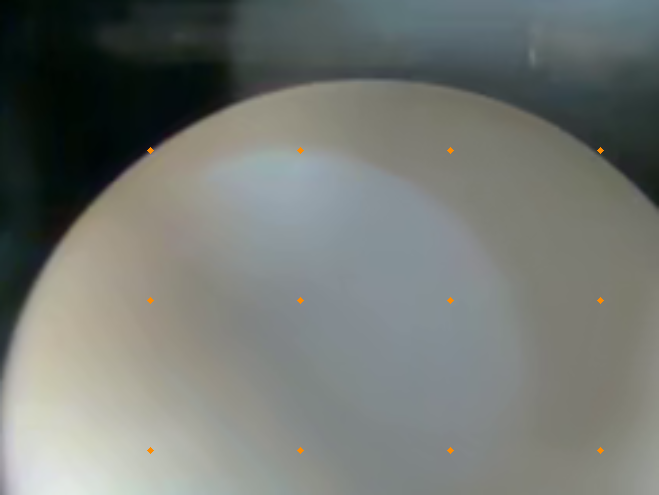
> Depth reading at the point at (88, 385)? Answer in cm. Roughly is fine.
8cm from the camera.
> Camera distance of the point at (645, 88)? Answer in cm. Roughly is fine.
Maybe 9cm.
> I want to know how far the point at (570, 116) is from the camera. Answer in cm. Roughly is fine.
Roughly 9cm.
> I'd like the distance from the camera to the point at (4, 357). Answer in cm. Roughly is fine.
Depth: 8cm.
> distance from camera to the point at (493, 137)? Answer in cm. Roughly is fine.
About 9cm.
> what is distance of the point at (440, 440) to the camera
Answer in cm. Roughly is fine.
Estimated at 8cm.
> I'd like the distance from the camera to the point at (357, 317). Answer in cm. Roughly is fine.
Its depth is about 8cm.
